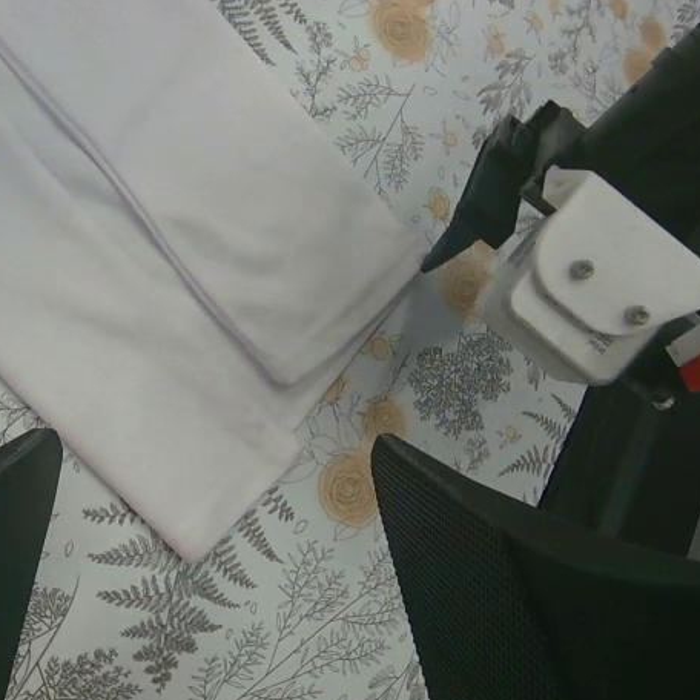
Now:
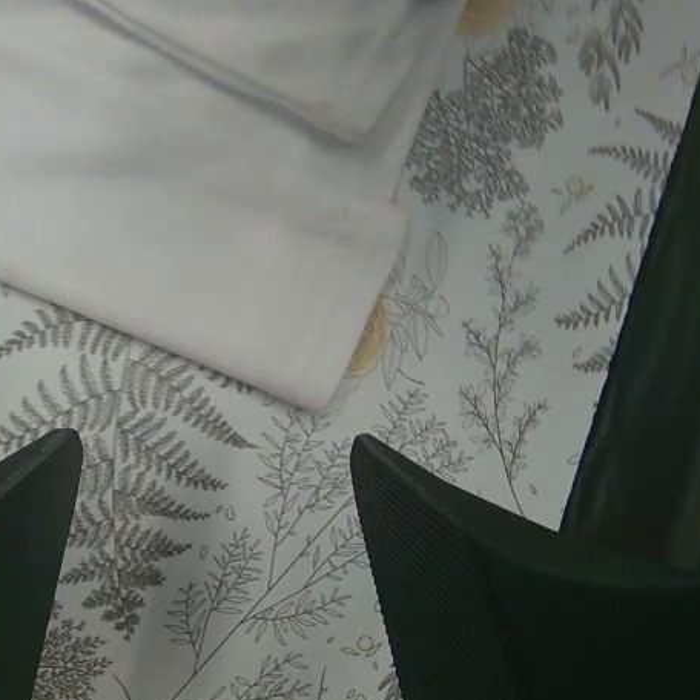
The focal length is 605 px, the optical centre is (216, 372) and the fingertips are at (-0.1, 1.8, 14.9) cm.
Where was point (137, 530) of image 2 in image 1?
[187, 606]
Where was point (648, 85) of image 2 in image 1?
[561, 382]
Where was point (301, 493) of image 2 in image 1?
[304, 604]
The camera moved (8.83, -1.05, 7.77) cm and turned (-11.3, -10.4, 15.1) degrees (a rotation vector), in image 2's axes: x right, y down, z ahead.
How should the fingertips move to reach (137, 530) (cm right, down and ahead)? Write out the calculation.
In image 1: (187, 606)
Lens distortion: small
Corrected for the turn = (187, 606) rotated by (11.3, 10.4, -15.1) degrees = (340, 466)
Disparity in x = 340 - 137 = 203 px
Pixels from centre = 340 - 216 = 124 px
Depth = (focal length * move right - pixels from centre * move ahead) / disparity = (605 * 8.83 - 124 * 7.77) / 203 = (5342.15 - 963.48) / 203 = 4378.67 / 203 = 21.6 cm
Right of the camera = (x - centre x) * depth / focal length = (137 - 216) * 21.6 / 605 = -2.8 cm
Down from the camera = (y - centre y) * depth / focal length = (530 - 372) * 21.6 / 605 = 5.6 cm
Offset = (right, down, depth) - fingertips = (-2.8, 5.6, 21.6) - (-0.1, 1.8, 14.9) = (-2.7, 3.8, 6.7) cm
Between the fingers? no
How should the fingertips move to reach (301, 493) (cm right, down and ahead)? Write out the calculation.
In image 1: (304, 604)
Lens distortion: small
Corrected for the turn = (304, 604) rotated by (11.3, 10.4, -15.1) degrees = (455, 440)
Disparity in x = 455 - 301 = 154 px
Pixels from centre = 455 - 216 = 239 px
Depth = (focal length * move right - pixels from centre * move ahead) / disparity = (605 * 8.83 - 239 * 7.77) / 154 = (5342.15 - 1857.03) / 154 = 3485.12 / 154 = 22.6 cm
Right of the camera = (x - centre x) * depth / focal length = (301 - 216) * 22.6 / 605 = 3.2 cm
Down from the camera = (y - centre y) * depth / focal length = (493 - 372) * 22.6 / 605 = 4.5 cm
Offset = (right, down, depth) - fingertips = (3.2, 4.5, 22.6) - (-0.1, 1.8, 14.9) = (3.3, 2.7, 7.7) cm
Between the fingers? no
